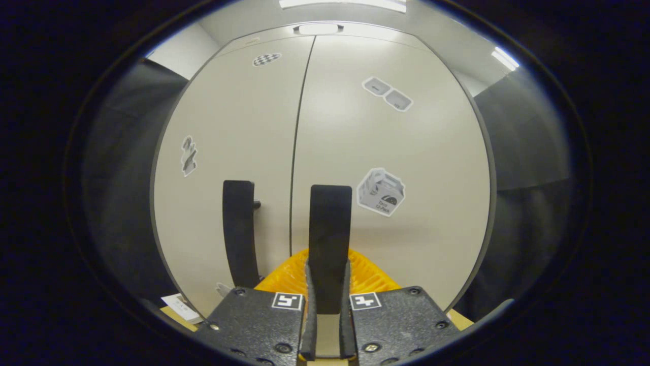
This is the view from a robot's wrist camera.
> How far from the camera would you say the spot at pixel [446, 167] is?
a: 14.3 cm
b: 8.4 cm
a
> How far from the camera would you say the spot at pixel [446, 208] is?
a: 7.9 cm
b: 14.0 cm
b
> How far from the camera would you say the spot at pixel [285, 75] is?
a: 32.6 cm
b: 16.7 cm
b
> How far from the camera would you say the spot at pixel [354, 98] is?
a: 15.7 cm
b: 9.2 cm
a
> How far from the camera would you say the spot at pixel [257, 213] is?
a: 7.6 cm
b: 15.2 cm
c: 3.8 cm
b
> How far from the camera would you say the spot at pixel [224, 276] is?
a: 151.8 cm
b: 69.9 cm
c: 14.8 cm
d: 32.2 cm
c
> What is the depth value of the spot at pixel [314, 65]?
a: 29.9 cm
b: 16.7 cm
b
> Distance, the spot at pixel [224, 276] to the spot at pixel [257, 213]?
a: 11.7 cm
b: 6.7 cm
a
